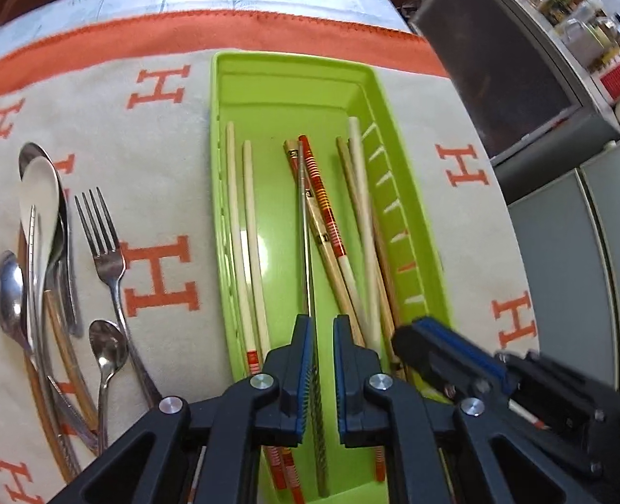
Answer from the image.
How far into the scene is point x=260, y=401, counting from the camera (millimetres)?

70 mm

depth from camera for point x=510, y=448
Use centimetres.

4.5 cm

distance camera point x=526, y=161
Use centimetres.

48.5 cm

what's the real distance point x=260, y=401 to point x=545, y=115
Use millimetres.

652 mm

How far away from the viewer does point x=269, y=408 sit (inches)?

2.8 in

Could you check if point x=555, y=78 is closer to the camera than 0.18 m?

no

